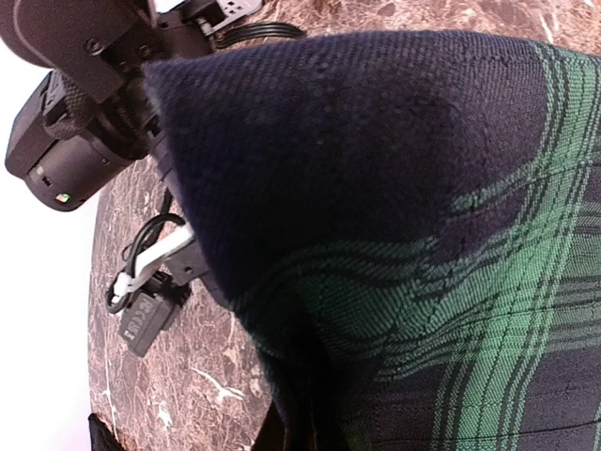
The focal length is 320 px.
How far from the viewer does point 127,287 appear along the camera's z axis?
15.1cm

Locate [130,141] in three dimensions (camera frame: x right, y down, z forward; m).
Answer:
(-0.087, -0.046, 0.154)

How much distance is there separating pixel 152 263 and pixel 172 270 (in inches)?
1.38

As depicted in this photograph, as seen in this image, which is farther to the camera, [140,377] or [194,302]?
[140,377]

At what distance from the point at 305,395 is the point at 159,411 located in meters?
0.332

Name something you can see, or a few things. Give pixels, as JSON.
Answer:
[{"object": "tartan skirt", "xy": [423, 236]}]

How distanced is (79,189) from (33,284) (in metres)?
0.403

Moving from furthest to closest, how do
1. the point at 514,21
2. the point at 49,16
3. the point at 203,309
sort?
the point at 203,309 → the point at 514,21 → the point at 49,16

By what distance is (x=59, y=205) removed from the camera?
0.154m

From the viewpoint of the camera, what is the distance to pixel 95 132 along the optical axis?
0.133 m

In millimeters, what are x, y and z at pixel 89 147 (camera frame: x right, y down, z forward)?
(-102, -40, 137)

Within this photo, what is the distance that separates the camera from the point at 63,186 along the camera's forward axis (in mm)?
146

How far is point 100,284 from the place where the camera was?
1.391ft

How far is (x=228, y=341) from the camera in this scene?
0.868 feet

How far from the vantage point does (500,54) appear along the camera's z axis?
67mm

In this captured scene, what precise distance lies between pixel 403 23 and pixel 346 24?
5.2 cm

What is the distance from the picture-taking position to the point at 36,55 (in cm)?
7.5

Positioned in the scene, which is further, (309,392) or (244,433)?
(244,433)
